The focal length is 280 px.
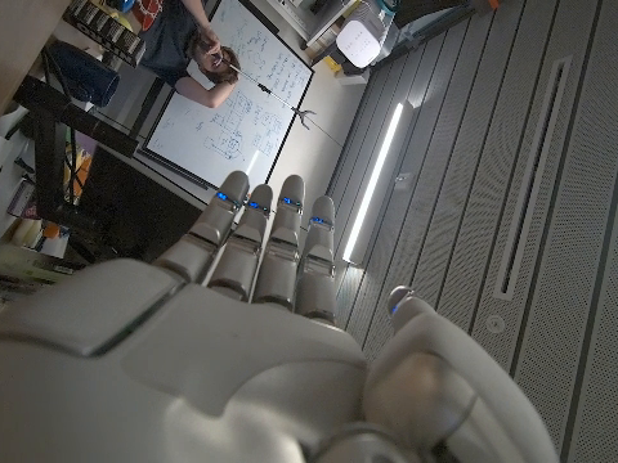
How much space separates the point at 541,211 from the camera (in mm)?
1223

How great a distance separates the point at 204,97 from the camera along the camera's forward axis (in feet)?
5.57

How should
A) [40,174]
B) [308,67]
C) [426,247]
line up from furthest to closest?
[308,67]
[426,247]
[40,174]

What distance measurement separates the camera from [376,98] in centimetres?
274.9

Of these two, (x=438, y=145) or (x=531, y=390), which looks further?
(x=438, y=145)

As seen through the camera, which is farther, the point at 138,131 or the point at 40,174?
the point at 138,131

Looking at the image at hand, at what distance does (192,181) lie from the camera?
1967mm

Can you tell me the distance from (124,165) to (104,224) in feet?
0.46

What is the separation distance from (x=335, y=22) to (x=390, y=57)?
2.752ft

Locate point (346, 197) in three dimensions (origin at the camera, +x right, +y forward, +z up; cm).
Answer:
(34.1, 248.5, 27.6)

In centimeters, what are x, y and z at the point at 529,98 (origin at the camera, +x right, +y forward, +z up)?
(120.3, 148.5, 67.0)

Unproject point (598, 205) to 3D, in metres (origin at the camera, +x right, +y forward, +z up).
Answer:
(1.161, 1.068, 0.098)

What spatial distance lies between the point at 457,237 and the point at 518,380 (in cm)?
68.3

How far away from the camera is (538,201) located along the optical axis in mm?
1248

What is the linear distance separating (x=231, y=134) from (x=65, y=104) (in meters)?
1.64

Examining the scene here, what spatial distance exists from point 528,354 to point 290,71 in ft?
7.41

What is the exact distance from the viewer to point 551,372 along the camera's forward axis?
98.3 cm

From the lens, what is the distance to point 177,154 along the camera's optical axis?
1911 mm

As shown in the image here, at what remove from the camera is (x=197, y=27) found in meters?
1.55

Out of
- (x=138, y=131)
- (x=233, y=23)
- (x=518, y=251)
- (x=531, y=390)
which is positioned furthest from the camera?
(x=233, y=23)

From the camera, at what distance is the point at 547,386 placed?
38.44 inches

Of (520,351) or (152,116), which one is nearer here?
(520,351)

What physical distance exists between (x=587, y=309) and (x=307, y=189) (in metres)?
2.08
